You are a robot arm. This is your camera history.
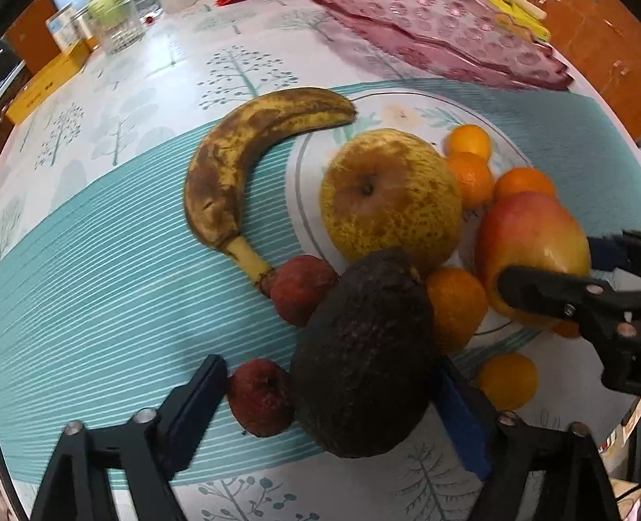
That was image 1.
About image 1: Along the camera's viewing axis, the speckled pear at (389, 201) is 4 in out.
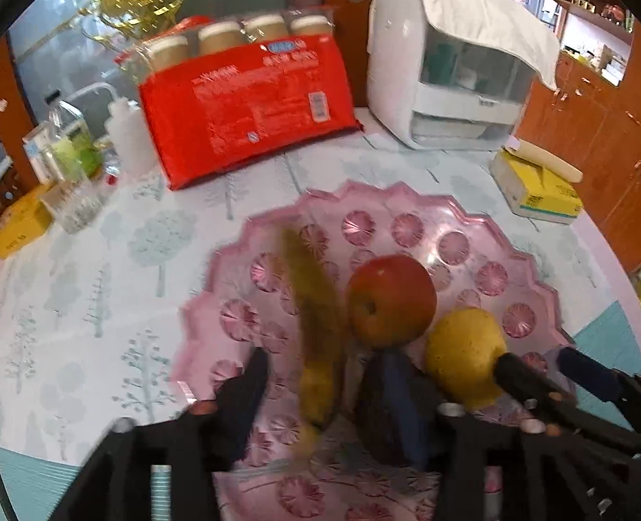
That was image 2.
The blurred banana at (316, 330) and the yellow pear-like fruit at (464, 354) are 4 in apart.
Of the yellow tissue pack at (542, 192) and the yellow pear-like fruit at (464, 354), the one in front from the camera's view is the yellow pear-like fruit.
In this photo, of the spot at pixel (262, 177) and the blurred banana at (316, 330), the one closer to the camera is the blurred banana at (316, 330).
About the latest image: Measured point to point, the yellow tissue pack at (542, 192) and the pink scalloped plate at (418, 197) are 9 in apart.
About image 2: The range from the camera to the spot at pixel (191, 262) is 11 in.
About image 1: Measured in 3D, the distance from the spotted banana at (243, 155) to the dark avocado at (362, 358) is 5 in.
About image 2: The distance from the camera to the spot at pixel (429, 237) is 9 in.
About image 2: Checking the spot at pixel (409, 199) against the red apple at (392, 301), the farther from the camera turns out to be the spot at pixel (409, 199).
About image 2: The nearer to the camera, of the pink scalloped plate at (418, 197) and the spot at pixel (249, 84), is the pink scalloped plate at (418, 197).
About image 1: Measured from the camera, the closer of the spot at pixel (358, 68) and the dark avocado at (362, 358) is the dark avocado at (362, 358).
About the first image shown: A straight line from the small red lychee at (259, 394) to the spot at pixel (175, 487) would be 4 in long.
